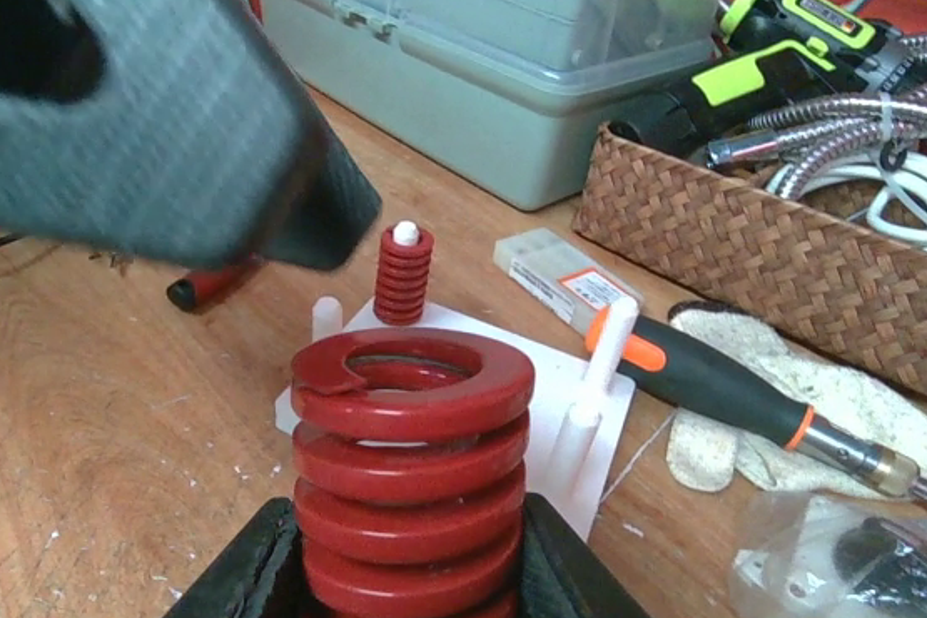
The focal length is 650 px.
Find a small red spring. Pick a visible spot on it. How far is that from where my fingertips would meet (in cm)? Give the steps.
Where the fingertips would meet: pixel (409, 526), depth ≈ 9.6 cm
Small red spring: pixel (406, 274), depth ≈ 35.5 cm
Forward = object depth − fingertip depth = 35.5 − 9.6 = 25.9 cm
Right of the fingertips ≈ 0.1 cm
Down from the fingertips ≈ -4.8 cm
Distance = √(forward² + right² + down²) = √(25.9² + 0.1² + (-4.8)²) = 26.3 cm
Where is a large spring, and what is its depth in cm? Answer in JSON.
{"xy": [410, 525], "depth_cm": 6.7}
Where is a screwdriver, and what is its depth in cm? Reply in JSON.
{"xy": [710, 391], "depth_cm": 33.6}
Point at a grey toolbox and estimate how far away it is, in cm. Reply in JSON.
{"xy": [476, 39], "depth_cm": 48.1}
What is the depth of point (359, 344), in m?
0.09
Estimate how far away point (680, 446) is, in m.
0.34
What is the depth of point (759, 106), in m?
0.45
